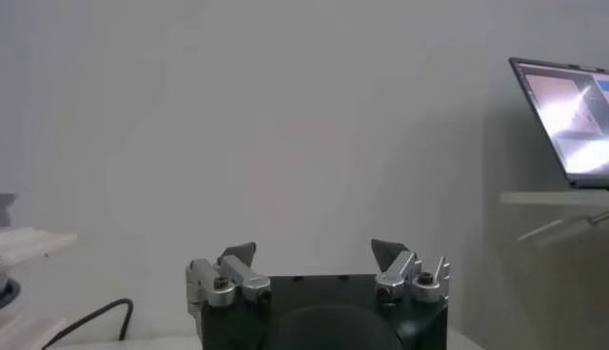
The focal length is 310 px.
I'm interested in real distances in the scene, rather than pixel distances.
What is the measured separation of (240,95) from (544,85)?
53.1 centimetres

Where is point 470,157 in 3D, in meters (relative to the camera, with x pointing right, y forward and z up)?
(0.312, 0.592, 0.044)

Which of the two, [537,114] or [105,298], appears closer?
[105,298]

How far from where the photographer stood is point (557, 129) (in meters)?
0.506

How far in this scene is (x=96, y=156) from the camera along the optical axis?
472 millimetres

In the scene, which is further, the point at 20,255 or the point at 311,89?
the point at 311,89

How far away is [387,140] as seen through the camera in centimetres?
56.0

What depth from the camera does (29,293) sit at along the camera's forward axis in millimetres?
449

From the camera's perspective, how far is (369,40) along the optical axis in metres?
0.561

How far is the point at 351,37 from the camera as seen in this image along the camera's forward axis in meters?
0.554

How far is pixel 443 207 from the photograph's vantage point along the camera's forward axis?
1.890 ft

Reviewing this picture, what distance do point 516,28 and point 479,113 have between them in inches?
7.98

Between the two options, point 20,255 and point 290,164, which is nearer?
point 20,255

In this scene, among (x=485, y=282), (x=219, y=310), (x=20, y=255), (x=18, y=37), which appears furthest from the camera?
(x=485, y=282)

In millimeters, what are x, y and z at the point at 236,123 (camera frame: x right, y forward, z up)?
(-114, 511, 93)

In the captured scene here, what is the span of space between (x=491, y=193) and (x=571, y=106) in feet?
0.650

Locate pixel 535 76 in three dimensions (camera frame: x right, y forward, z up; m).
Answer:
(0.405, 0.549, 0.184)

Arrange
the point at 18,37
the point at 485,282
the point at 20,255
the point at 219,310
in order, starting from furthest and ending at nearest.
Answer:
1. the point at 485,282
2. the point at 18,37
3. the point at 20,255
4. the point at 219,310

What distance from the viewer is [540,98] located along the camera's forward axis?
0.528 metres

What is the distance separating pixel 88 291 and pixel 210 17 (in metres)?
0.465

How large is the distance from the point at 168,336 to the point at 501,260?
1.980 feet

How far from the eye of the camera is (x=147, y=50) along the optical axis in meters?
0.491

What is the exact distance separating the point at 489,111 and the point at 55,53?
0.750m
